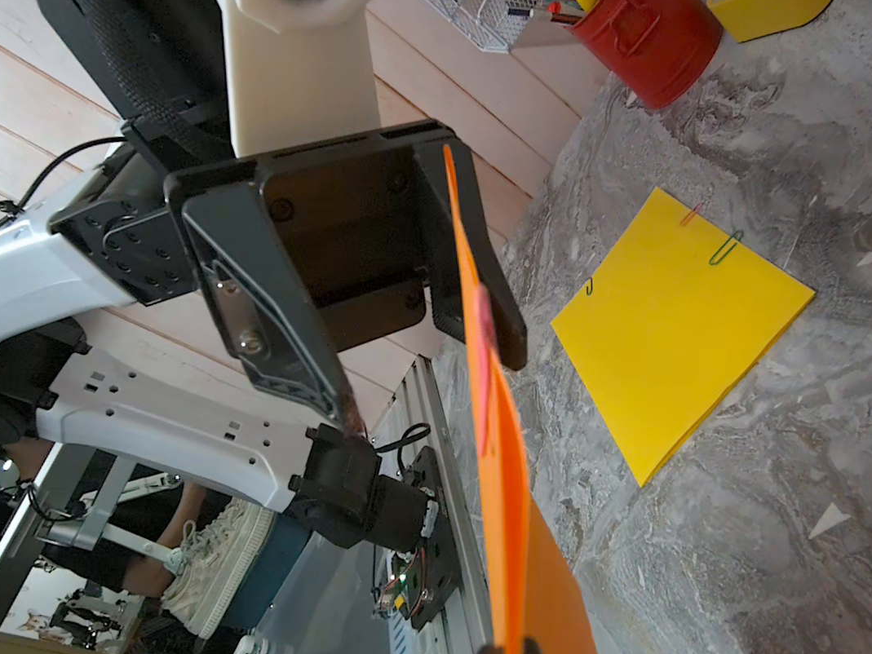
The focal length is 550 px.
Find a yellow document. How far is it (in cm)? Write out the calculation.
Location: (681, 309)
Edges: (595, 404), (735, 241)
Span in the image = √((735 − 595)² + (404 − 241)²) = 215 px
Actual span ≈ 15.0 cm
Distance from the camera = focal length × actual span / span in the image = 550 × 15.0 / 215 = 38.4 cm
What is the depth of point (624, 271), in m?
0.477
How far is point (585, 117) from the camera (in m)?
0.711
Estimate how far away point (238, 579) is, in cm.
89.2
